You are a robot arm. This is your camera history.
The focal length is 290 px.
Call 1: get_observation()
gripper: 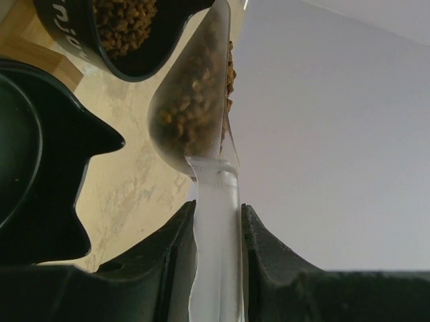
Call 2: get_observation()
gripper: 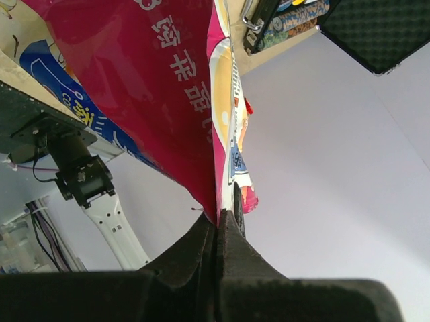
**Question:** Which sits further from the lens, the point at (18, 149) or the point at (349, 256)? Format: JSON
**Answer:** {"estimate": "point at (349, 256)"}

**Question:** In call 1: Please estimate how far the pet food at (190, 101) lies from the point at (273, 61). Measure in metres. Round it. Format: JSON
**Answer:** {"estimate_m": 0.58}

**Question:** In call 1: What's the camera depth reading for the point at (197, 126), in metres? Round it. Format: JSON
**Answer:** {"estimate_m": 0.14}

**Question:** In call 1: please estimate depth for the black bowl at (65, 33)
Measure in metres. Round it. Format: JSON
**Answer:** {"estimate_m": 0.17}

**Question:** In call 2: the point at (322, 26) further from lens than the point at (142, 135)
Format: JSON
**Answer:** {"estimate": true}

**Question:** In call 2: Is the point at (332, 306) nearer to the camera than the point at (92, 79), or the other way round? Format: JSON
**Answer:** {"estimate": "point at (332, 306)"}

